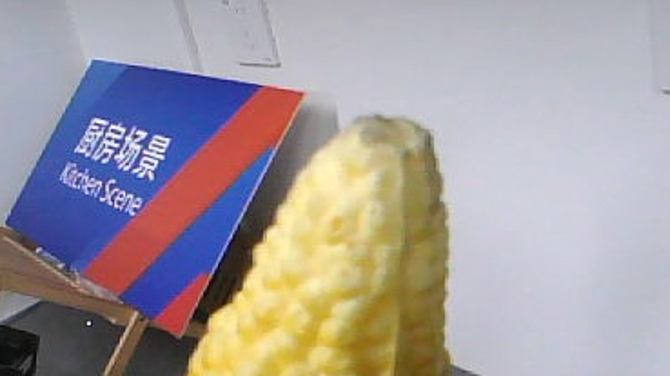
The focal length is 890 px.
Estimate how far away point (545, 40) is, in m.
0.74
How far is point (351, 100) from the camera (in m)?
0.97
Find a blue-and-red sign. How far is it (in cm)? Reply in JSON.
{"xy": [153, 164], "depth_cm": 113.0}
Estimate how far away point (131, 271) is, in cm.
105.7
